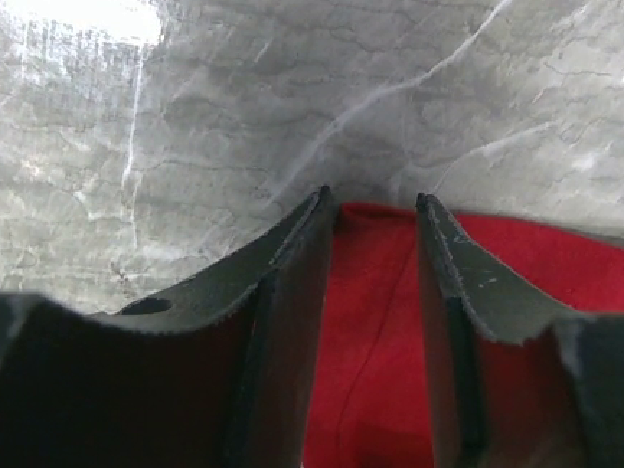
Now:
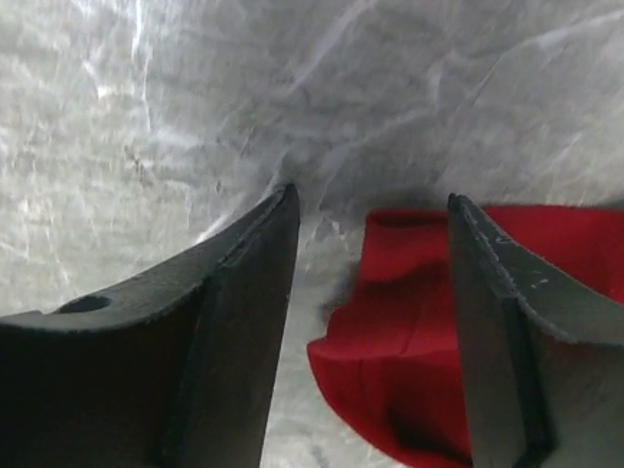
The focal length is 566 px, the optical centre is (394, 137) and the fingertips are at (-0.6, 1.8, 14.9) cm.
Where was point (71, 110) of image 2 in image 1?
[61, 234]
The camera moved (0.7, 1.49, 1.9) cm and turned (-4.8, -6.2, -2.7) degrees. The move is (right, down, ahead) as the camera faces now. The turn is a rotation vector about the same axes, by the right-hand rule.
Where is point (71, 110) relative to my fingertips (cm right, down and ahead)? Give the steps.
Match in image 1: (61, 234)
Lens distortion: small
With the camera's turn undone = (61, 234) rotated by (4.8, 6.2, 2.7) degrees = (139, 168)
Parallax in x = 139 − 71 = 68 px
Pixels from centre = 139 − 394 = -255 px
Depth = (focal length × move right − pixels from centre × move ahead) / parallax = (566 × 0.7 − (-255) × 1.9) / 68 = (396.2 − (-484.5)) / 68 = 880.7 / 68 = 13.0 cm
Right of the camera = (x − centre x) × depth / focal length = (71 − 394) × 13.0 / 566 = -7.4 cm
Down from the camera = (y − centre y) × depth / focal length = (110 − 137) × 13.0 / 566 = -0.6 cm
From the fingertips = (right, down, depth) − fingertips = (-7.4, -0.6, 13.0) − (-0.6, 1.8, 14.9) = (-6.8, -2.4, -1.9) cm
If I closed now, would that point be between the fingertips? no
